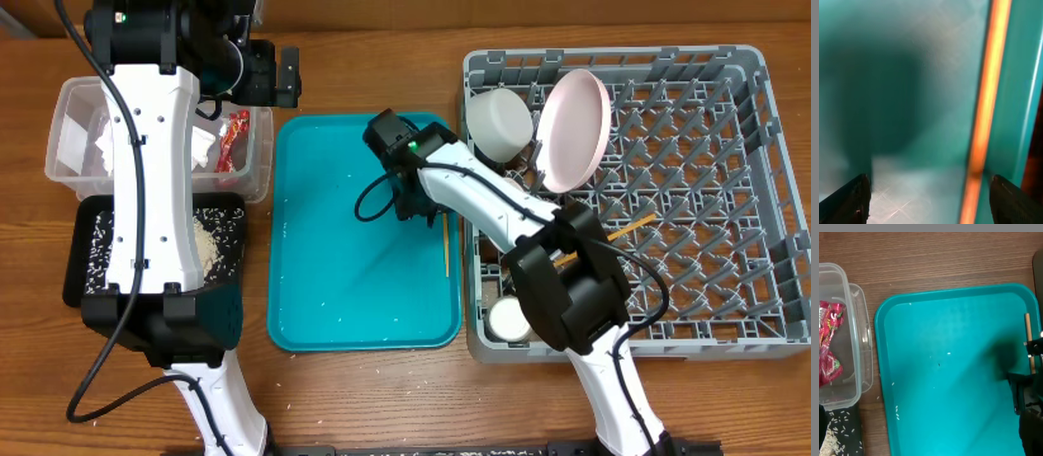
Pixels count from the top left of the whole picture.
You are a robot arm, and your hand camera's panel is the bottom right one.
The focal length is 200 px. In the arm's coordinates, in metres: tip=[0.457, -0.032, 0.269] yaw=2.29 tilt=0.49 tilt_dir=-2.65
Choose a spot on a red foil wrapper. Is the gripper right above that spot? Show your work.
Red foil wrapper: pixel (829, 365)
Spot straight below the gripper: (905, 366)
Gap right in the picture ~ -0.122 m
Gap up in the picture ~ 0.002 m
Picture right, in the arm's axes = (cos(yaw), sin(yaw)) = (cos(2.29), sin(2.29)) = (-0.659, 0.752)
Picture up, in the arm's axes = (-sin(yaw), cos(yaw)) = (-0.752, -0.659)
Move = gap right * picture right + gap up * picture up = -0.122 * (-0.659, 0.752) + 0.002 * (-0.752, -0.659) = (0.079, -0.093) m
Target = tip + move = (0.457, -0.032) + (0.079, -0.093) = (0.536, -0.125) m
Length of the move = sqrt(0.079**2 + (-0.093)**2) = 0.122 m
Lined up (within 0.02 m)? 0.122 >= 0.02, so no
